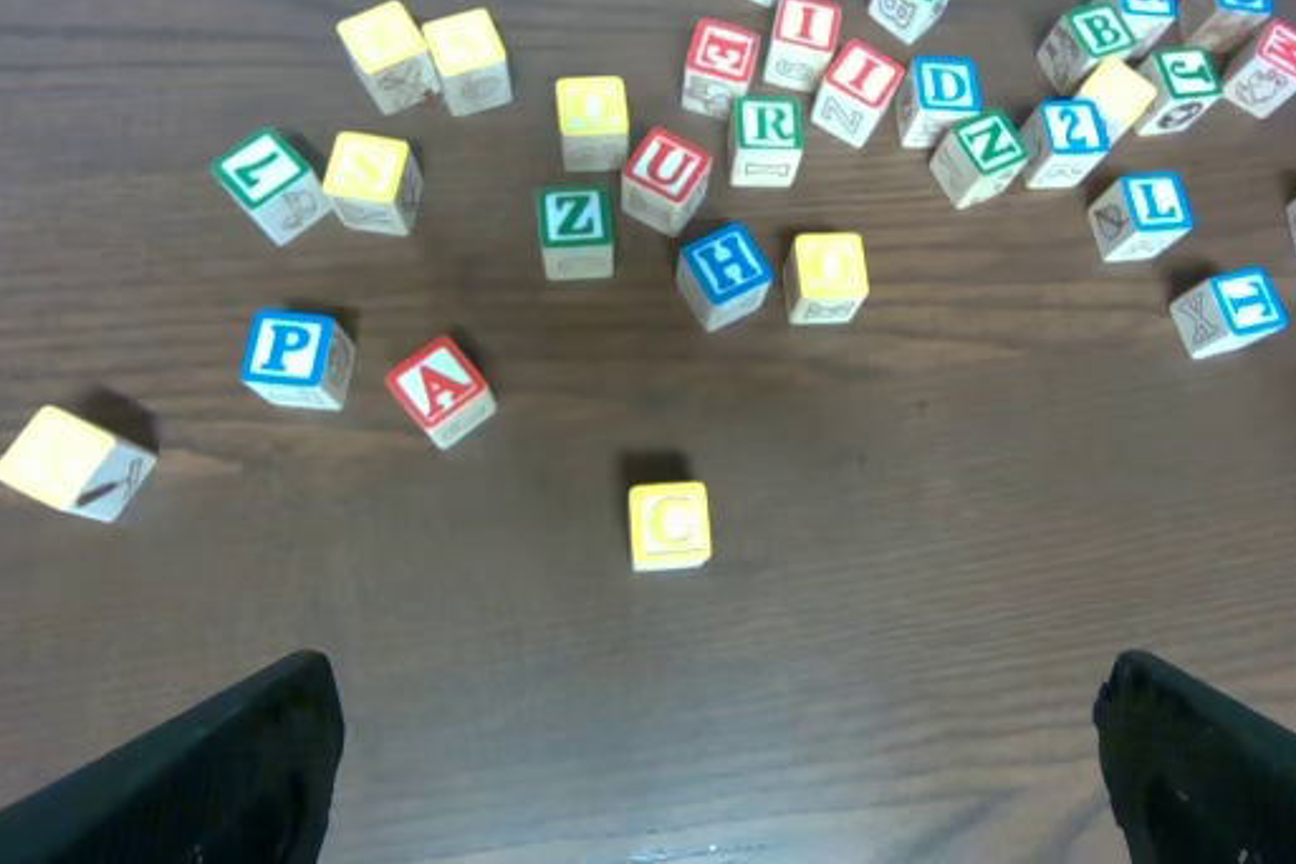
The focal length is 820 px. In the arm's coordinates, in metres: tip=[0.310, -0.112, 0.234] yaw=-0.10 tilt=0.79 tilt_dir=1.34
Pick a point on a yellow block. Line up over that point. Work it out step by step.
Yellow block: pixel (670, 534)
Where the gripper would land: (629, 687)
Error right in the image ≈ 0.013 m
Error up in the image ≈ 0.056 m
Image right, in the arm's axes = (cos(yaw), sin(yaw)) = (cos(-0.10), sin(-0.10)) = (0.995, -0.100)
Image up, in the arm's axes = (-sin(yaw), cos(yaw)) = (0.100, 0.995)
Move = error right * image right + error up * image up = 0.013 * (0.995, -0.100) + 0.056 * (0.100, 0.995) = (0.019, 0.054) m
New position = tip + move = (0.310, -0.112) + (0.019, 0.054) = (0.329, -0.058) m
Length of the move = sqrt(0.019^2 + 0.054^2) = 0.057 m
Already lined up (within 0.02 m)? 0.057 >= 0.02, so no
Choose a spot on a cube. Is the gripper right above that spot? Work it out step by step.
Cube: pixel (390, 54)
Where the gripper would land: (629, 687)
Error right in the image ≈ -0.116 m
Error up in the image ≈ 0.262 m
Image right, in the arm's axes = (cos(yaw), sin(yaw)) = (cos(-0.10), sin(-0.10)) = (0.995, -0.100)
Image up, in the arm's axes = (-sin(yaw), cos(yaw)) = (0.100, 0.995)
Move = error right * image right + error up * image up = -0.116 * (0.995, -0.100) + 0.262 * (0.100, 0.995) = (-0.089, 0.272) m
New position = tip + move = (0.310, -0.112) + (-0.089, 0.272) = (0.221, 0.160) m
Length of the move = sqrt((-0.089)^2 + 0.272^2) = 0.286 m
Lined up (within 0.02 m)? 0.286 >= 0.02, so no
